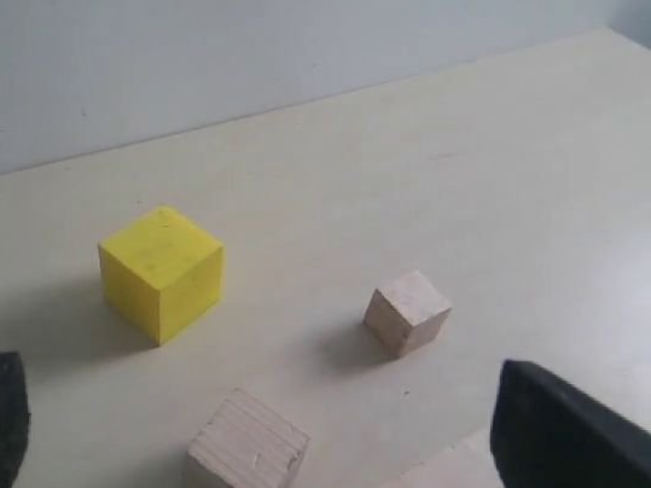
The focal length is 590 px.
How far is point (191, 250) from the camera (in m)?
0.397
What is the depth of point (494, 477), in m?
0.289
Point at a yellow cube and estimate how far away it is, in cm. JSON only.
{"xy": [161, 265], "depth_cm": 38.5}
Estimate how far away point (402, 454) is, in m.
0.376
